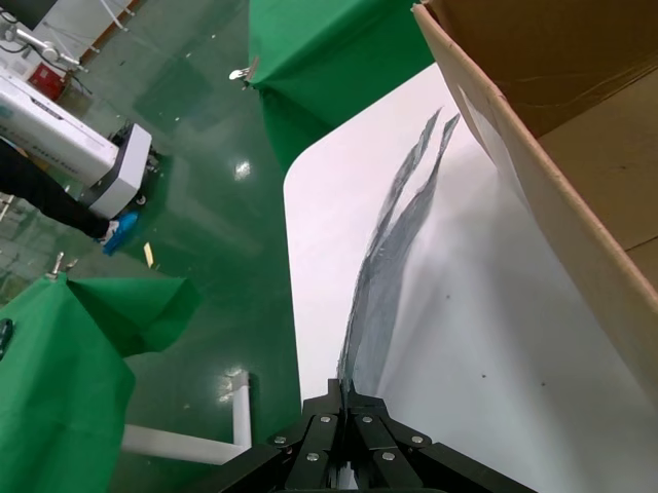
depth of point <241, 125> relative to point <435, 257>, how much more
(in m) Use a full sentence.
Answer: Point <241, 125> is more remote from the camera than point <435, 257> by 2.04 m.
For this image, is point <242, 224> less than 4.6 m away from the camera?
Answer: yes
Say how far point <117, 63> is from point <242, 224>. (in m) Use a full sentence.
Answer: Point <242, 224> lies at a distance from point <117, 63> of about 4.38 m.
Distance from camera: which is greater, point <134, 146> or point <266, 326>? Tell me briefly.
Answer: For point <134, 146> versus point <266, 326>, the deeper object is point <134, 146>.
What's the range from the camera to point <205, 36>? (in m) Tell me briefly.
Answer: In camera coordinates, point <205, 36> has a depth of 3.57 m.
Work out how far point <117, 63> is from the camera's viewpoint. (in m) Use a full sentence.
Answer: The distance between the camera and point <117, 63> comes out to 4.98 m.
